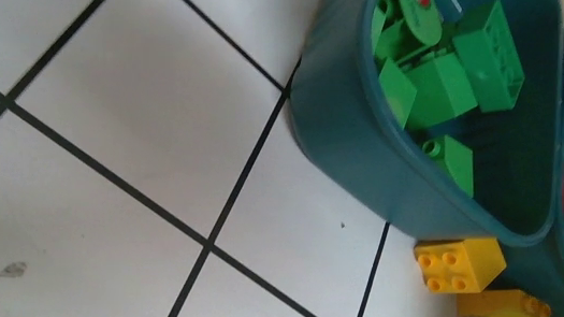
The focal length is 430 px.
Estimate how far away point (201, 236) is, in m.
0.19
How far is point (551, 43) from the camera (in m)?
0.29
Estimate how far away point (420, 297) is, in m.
0.26
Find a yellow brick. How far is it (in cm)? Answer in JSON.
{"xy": [457, 268], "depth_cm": 24.8}
